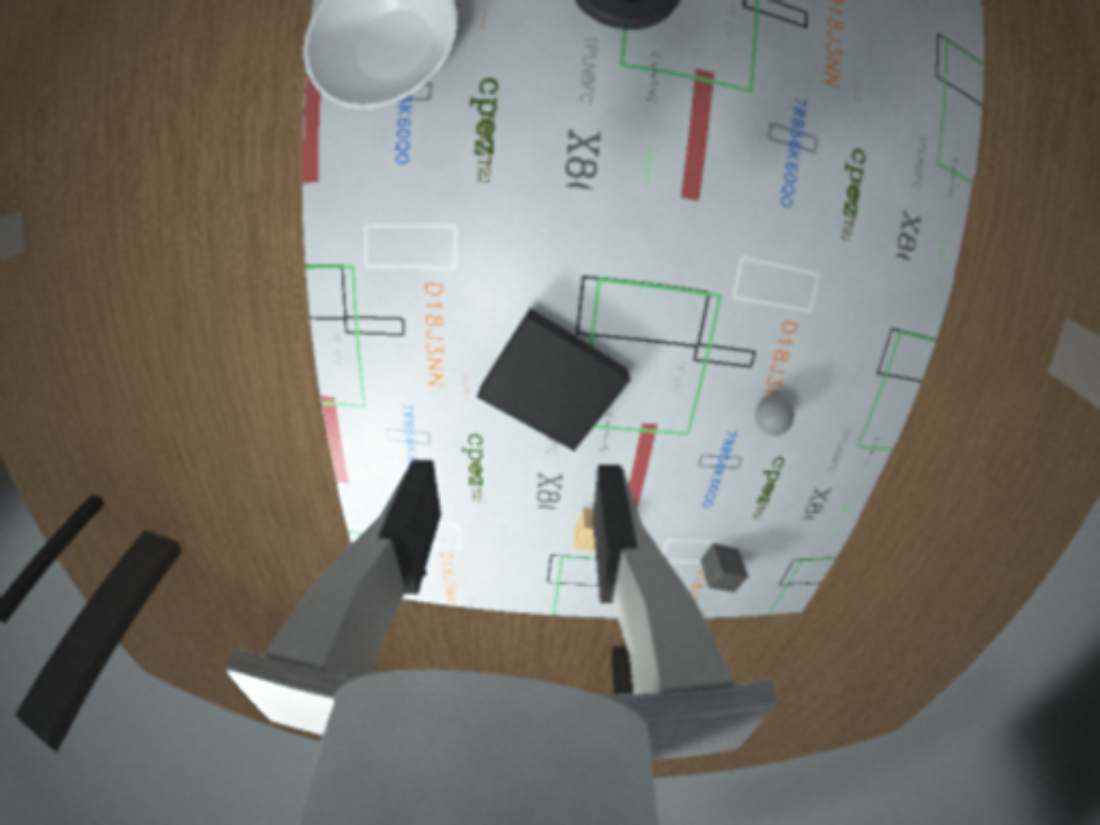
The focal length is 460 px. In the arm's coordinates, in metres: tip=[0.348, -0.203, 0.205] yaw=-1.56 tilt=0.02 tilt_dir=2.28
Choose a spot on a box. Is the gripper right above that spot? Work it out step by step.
Box: at (553, 381)
Where the gripper would land: (546, 284)
Gap right in the image ~ 0.009 m
Gap up in the image ~ -0.078 m
Image right, in the arm's axes = (cos(yaw), sin(yaw)) = (cos(-1.56), sin(-1.56)) = (0.011, -1.000)
Image up, in the arm's axes = (-sin(yaw), cos(yaw)) = (1.000, 0.011)
Move = gap right * image right + gap up * image up = 0.009 * (0.011, -1.000) + (-0.078) * (1.000, 0.011) = (-0.078, -0.010) m
New position = tip + move = (0.348, -0.203) + (-0.078, -0.010) = (0.270, -0.213) m
Length of the move = sqrt((-0.078)**2 + (-0.010)**2) = 0.079 m
Lined up (within 0.02 m)? 0.079 >= 0.02, so no
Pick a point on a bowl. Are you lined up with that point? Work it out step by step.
Bowl: at (377, 48)
Where the gripper would land: (546, 284)
Gap right in the image ~ -0.141 m
Gap up in the image ~ 0.211 m
Image right, in the arm's axes = (cos(yaw), sin(yaw)) = (cos(-1.56), sin(-1.56)) = (0.011, -1.000)
Image up, in the arm's axes = (-sin(yaw), cos(yaw)) = (1.000, 0.011)
Move = gap right * image right + gap up * image up = -0.141 * (0.011, -1.000) + 0.211 * (1.000, 0.011) = (0.209, 0.143) m
New position = tip + move = (0.348, -0.203) + (0.209, 0.143) = (0.557, -0.060) m
Length of the move = sqrt(0.209**2 + 0.143**2) = 0.253 m
Lined up (within 0.02 m)? 0.253 >= 0.02, so no
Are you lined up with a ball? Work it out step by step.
Ball: at (774, 415)
Where the gripper would land: (546, 284)
Gap right in the image ~ 0.214 m
Gap up in the image ~ -0.099 m
Image right, in the arm's axes = (cos(yaw), sin(yaw)) = (cos(-1.56), sin(-1.56)) = (0.011, -1.000)
Image up, in the arm's axes = (-sin(yaw), cos(yaw)) = (1.000, 0.011)
Move = gap right * image right + gap up * image up = 0.214 * (0.011, -1.000) + (-0.099) * (1.000, 0.011) = (-0.097, -0.215) m
New position = tip + move = (0.348, -0.203) + (-0.097, -0.215) = (0.251, -0.418) m
Length of the move = sqrt((-0.097)**2 + (-0.215)**2) = 0.236 m
Lined up (within 0.02 m)? 0.236 >= 0.02, so no
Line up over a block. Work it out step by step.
Block: at (585, 531)
Where the gripper would land: (546, 284)
Gap right in the image ~ 0.046 m
Gap up in the image ~ -0.244 m
Image right, in the arm's axes = (cos(yaw), sin(yaw)) = (cos(-1.56), sin(-1.56)) = (0.011, -1.000)
Image up, in the arm's axes = (-sin(yaw), cos(yaw)) = (1.000, 0.011)
Move = gap right * image right + gap up * image up = 0.046 * (0.011, -1.000) + (-0.244) * (1.000, 0.011) = (-0.243, -0.049) m
New position = tip + move = (0.348, -0.203) + (-0.243, -0.049) = (0.105, -0.252) m
Length of the move = sqrt((-0.243)**2 + (-0.049)**2) = 0.248 m
Lined up to begin with (within 0.02 m)? 0.248 >= 0.02, so no
